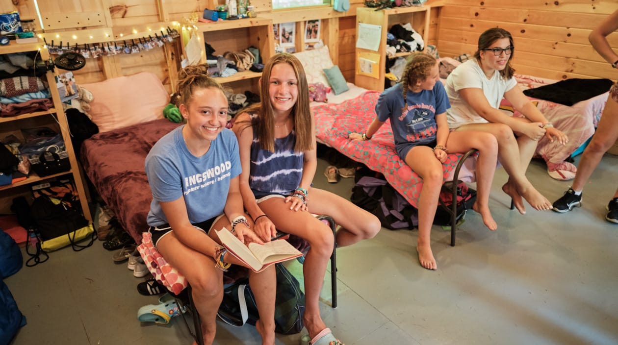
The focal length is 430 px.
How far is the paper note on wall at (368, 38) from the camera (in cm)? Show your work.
Edges: (370, 24), (366, 49)
Real span across the line of sight ≈ 24.5 cm
Apparent span = sqrt((370 - 366)^2 + (49 - 24)^2) = 25 px
Depth = focal length * real span / apparent span = 430 * 24.5 / 25 = 421.4 cm
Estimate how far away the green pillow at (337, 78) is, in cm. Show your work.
Edges: (329, 67), (342, 93)
Real span across the line of sight ≈ 27.3 cm
Apparent span = sqrt((342 - 329)^2 + (93 - 67)^2) = 29 px
Depth = focal length * real span / apparent span = 430 * 27.3 / 29 = 404.8 cm
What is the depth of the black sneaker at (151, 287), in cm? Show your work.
Edges: (137, 289), (164, 286)
Real span across the line of sight ≈ 13.9 cm
Apparent span = sqrt((164 - 137)^2 + (289 - 286)^2) = 27 px
Depth = focal length * real span / apparent span = 430 * 13.9 / 27 = 221.4 cm
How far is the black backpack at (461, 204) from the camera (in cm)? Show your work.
Edges: (460, 181), (449, 226)
Real span across the line of sight ≈ 29.0 cm
Apparent span = sqrt((460 - 449)^2 + (226 - 181)^2) = 46 px
Depth = focal length * real span / apparent span = 430 * 29.0 / 46 = 271.1 cm
